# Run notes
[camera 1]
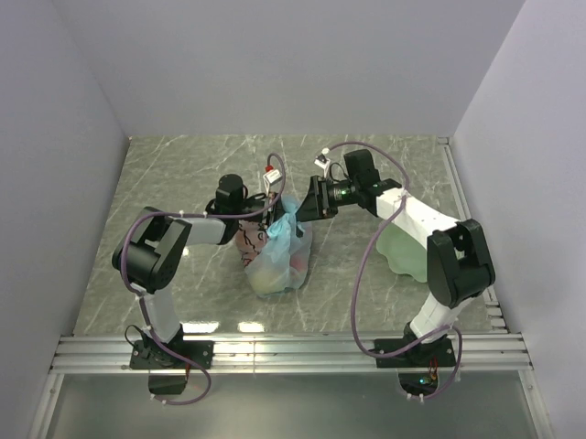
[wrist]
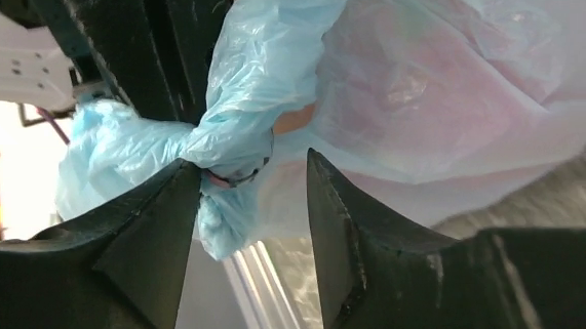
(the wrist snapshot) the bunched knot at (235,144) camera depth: 0.130 m
